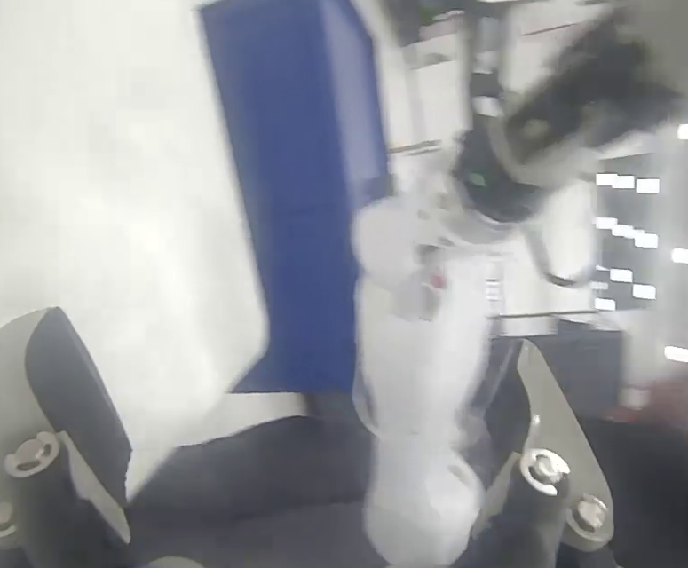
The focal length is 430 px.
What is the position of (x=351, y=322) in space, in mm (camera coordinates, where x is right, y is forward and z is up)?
(13, 690, -62)

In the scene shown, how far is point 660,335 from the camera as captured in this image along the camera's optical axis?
564.7 cm

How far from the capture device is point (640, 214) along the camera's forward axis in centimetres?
572.6

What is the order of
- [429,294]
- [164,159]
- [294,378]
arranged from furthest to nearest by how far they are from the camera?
[294,378] > [164,159] > [429,294]

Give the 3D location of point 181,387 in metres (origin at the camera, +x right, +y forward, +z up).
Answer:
(-0.167, 0.417, -0.106)

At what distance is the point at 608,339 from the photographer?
6.324 ft

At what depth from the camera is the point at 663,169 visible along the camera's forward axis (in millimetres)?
5634

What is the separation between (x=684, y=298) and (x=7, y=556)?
22.737 ft

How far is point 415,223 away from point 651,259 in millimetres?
6611

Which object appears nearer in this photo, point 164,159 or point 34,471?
point 34,471

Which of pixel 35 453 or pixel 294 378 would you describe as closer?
pixel 35 453

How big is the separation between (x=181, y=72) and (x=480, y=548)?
0.548 meters

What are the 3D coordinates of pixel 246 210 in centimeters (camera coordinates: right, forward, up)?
(-15.1, 65.9, 11.3)

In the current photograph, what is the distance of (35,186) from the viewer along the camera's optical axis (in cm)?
28.5

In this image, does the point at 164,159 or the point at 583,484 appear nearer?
the point at 583,484

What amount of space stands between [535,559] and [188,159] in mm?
498

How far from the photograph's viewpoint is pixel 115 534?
0.217 ft

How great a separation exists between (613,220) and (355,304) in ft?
20.581

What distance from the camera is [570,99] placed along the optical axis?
20.3cm

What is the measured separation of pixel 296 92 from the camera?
614mm

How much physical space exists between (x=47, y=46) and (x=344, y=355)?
1.788ft

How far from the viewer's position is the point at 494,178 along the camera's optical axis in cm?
25.4

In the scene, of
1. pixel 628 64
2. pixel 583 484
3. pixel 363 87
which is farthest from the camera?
pixel 363 87
